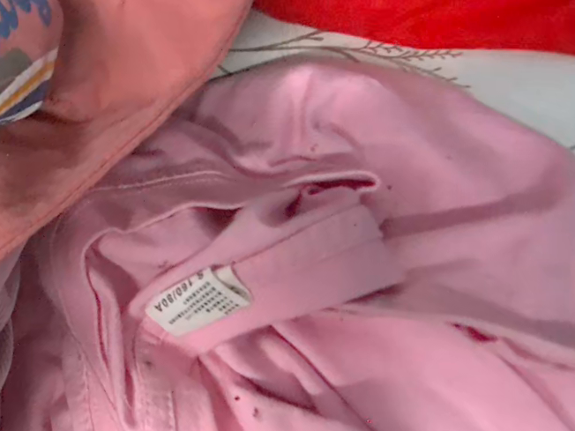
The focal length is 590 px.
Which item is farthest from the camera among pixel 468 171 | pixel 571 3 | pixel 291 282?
pixel 571 3

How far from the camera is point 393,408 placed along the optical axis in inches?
8.60

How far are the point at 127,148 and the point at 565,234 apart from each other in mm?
139

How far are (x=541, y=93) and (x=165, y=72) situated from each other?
0.146 metres

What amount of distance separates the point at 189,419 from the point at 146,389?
0.017 m

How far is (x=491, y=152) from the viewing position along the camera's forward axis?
25.0 centimetres

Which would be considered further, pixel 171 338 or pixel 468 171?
pixel 468 171

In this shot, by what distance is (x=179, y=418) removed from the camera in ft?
0.668

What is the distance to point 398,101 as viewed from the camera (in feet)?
0.808

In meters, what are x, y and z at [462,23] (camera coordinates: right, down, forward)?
(0.062, -0.071, 0.273)

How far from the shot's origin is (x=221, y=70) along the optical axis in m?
0.283

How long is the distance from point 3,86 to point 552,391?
0.597ft

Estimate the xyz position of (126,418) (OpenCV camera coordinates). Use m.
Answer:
(-0.053, 0.064, 0.197)

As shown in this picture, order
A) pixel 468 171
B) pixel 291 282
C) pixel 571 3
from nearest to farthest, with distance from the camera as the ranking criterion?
pixel 291 282
pixel 468 171
pixel 571 3

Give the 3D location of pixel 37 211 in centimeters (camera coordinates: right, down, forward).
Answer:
(-6.9, 0.0, 15.9)

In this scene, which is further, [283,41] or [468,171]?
[283,41]

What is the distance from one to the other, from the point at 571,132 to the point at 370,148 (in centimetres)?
7.2

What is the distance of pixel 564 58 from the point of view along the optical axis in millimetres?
278

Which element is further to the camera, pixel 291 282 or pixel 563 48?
pixel 563 48

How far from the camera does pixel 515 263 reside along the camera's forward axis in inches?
8.81

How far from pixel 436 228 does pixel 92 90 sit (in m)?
0.128

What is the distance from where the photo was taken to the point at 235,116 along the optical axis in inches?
10.01

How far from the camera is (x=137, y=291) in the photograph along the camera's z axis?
0.210 metres
